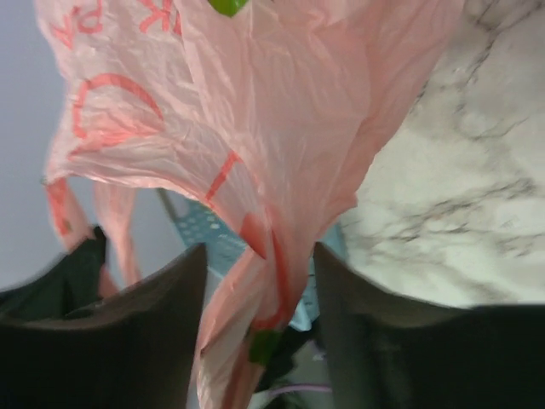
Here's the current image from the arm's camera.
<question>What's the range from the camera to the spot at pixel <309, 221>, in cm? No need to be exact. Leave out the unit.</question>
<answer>13</answer>
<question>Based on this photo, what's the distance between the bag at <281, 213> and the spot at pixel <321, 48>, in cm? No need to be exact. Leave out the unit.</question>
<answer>6</answer>
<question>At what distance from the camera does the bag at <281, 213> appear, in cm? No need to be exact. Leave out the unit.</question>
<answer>13</answer>
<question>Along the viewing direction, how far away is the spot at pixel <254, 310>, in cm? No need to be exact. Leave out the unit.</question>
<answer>13</answer>
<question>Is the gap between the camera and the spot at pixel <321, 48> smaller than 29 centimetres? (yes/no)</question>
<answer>yes</answer>
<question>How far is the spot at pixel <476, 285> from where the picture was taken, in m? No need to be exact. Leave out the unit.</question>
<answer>0.26</answer>
